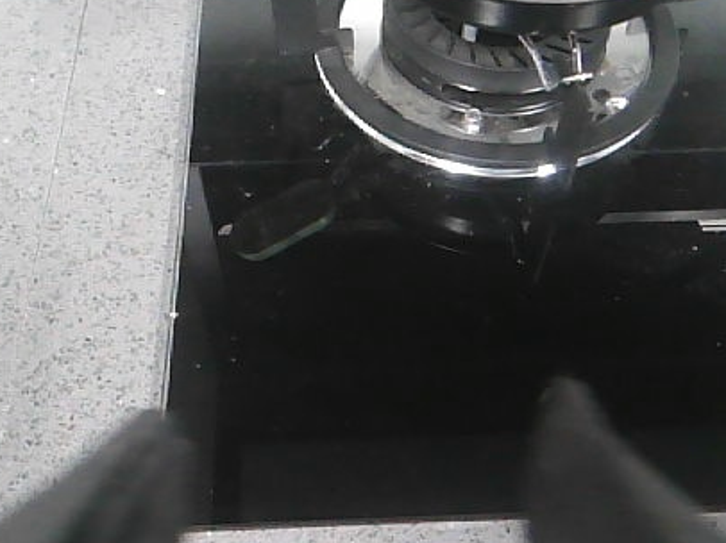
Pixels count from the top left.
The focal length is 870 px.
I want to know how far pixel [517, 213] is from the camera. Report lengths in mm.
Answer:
Its depth is about 384 mm.
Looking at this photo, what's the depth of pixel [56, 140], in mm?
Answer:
Looks like 411 mm.
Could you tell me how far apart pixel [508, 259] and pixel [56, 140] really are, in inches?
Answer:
approx 8.5 in
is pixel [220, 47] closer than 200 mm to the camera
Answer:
no
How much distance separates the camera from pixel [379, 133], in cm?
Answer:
Somewhere near 40.1 cm.
